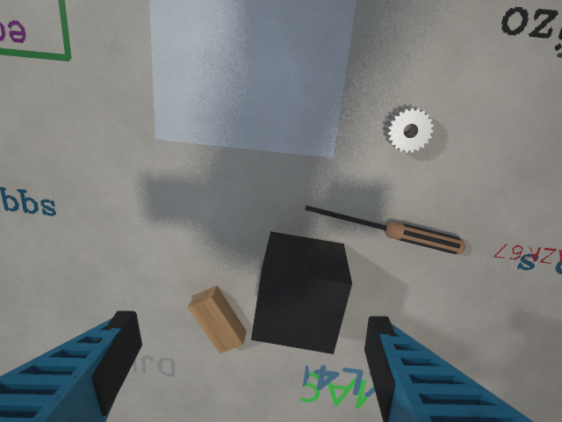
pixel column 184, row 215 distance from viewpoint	23.9 centimeters
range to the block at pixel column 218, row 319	25.0 centimeters
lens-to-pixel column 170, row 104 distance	21.3 centimeters
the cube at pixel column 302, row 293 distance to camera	19.5 centimeters
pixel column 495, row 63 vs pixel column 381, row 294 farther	pixel column 381, row 294
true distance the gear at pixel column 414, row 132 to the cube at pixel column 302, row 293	11.1 centimeters
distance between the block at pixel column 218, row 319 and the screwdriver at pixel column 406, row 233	14.2 centimeters
